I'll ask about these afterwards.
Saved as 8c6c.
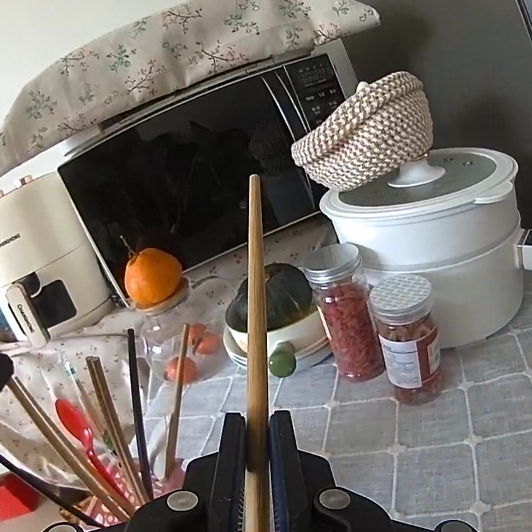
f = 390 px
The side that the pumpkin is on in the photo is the left.
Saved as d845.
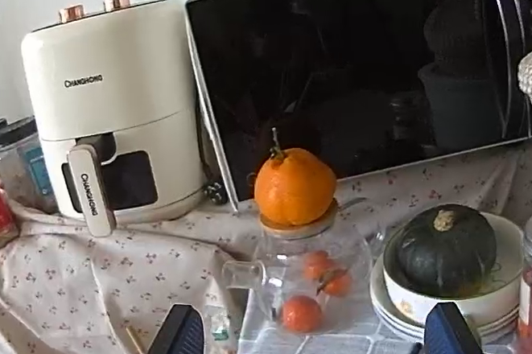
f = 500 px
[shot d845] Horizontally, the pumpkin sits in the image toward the right.
